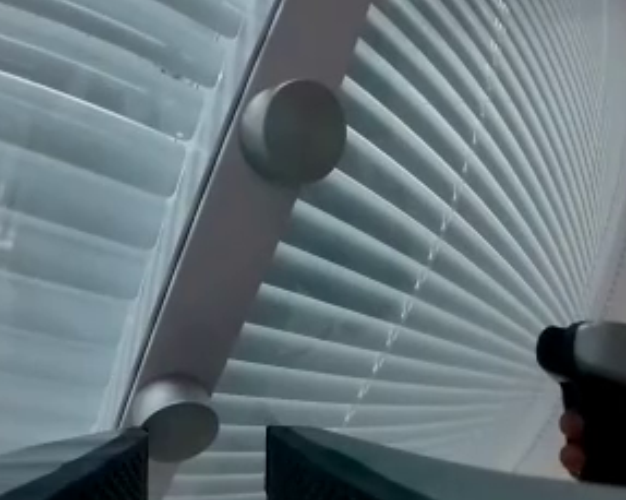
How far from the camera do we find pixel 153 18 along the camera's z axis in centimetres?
8.5

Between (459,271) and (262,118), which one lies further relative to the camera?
(459,271)

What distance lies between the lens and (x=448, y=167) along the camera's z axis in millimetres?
219

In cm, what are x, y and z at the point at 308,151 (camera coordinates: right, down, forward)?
(-0.1, -3.4, 11.6)

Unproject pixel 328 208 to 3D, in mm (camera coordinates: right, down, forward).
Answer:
(8, -20, 165)

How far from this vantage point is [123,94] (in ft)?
0.282

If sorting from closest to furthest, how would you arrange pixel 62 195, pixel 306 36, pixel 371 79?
pixel 62 195 < pixel 306 36 < pixel 371 79

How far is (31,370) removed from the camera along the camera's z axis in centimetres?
8.7

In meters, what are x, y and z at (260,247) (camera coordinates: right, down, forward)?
(-0.020, -0.001, 0.125)

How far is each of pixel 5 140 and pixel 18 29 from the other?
35mm

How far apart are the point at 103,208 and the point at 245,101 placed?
0.060 m

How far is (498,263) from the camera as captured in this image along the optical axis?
1.007ft

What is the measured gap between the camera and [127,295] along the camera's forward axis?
0.348ft

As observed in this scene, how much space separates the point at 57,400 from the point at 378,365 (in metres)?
0.198

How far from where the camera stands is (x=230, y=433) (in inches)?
6.49

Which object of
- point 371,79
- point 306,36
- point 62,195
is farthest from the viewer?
point 371,79

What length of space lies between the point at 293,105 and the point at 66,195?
81 mm

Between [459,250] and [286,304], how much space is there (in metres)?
0.155

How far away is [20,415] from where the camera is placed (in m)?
0.088

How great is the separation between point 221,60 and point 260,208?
5.5 cm

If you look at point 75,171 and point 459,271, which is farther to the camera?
point 459,271

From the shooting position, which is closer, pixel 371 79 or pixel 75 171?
pixel 75 171

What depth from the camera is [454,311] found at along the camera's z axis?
27.5cm
